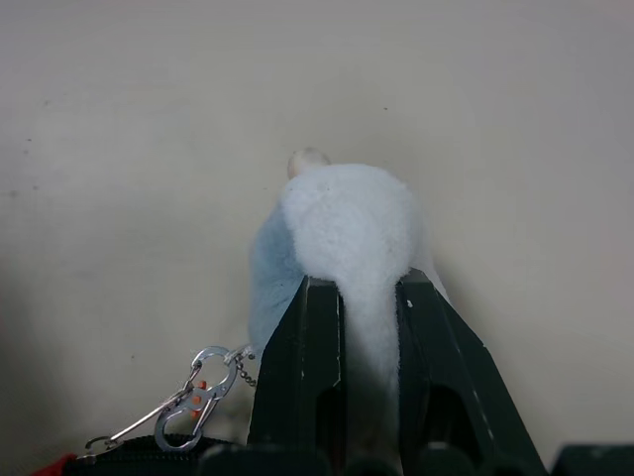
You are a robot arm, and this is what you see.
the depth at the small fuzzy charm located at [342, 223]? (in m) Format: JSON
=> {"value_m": 0.08}
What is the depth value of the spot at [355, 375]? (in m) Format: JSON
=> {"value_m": 0.07}
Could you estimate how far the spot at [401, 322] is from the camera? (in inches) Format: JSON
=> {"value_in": 3}
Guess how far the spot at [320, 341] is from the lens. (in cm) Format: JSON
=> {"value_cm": 6}
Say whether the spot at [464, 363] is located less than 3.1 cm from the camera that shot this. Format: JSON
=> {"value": false}
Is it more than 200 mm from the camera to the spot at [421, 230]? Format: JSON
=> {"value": false}
